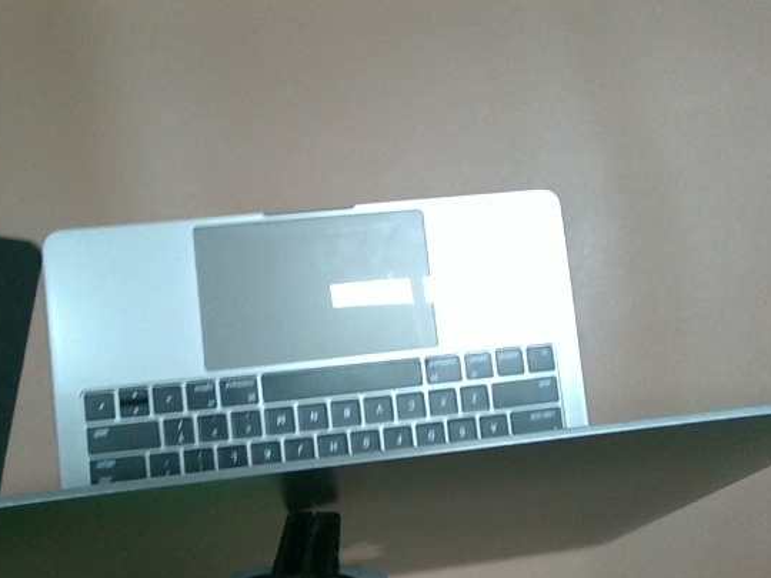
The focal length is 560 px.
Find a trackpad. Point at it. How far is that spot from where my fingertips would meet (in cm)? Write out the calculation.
Where the fingertips would meet: at (313, 546), depth ≈ 16.4 cm
Trackpad: at (316, 289), depth ≈ 32.3 cm
Forward = object depth - fingertip depth = 32.3 - 16.4 = 15.9 cm
Right of the fingertips ≈ -0.8 cm
Down from the fingertips ≈ -9.0 cm
Distance = √(forward² + right² + down²) = √(15.9² + (-0.8)² + (-9.0)²) = 18.3 cm
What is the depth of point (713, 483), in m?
0.221
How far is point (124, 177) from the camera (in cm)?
32.7
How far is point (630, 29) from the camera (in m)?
0.356
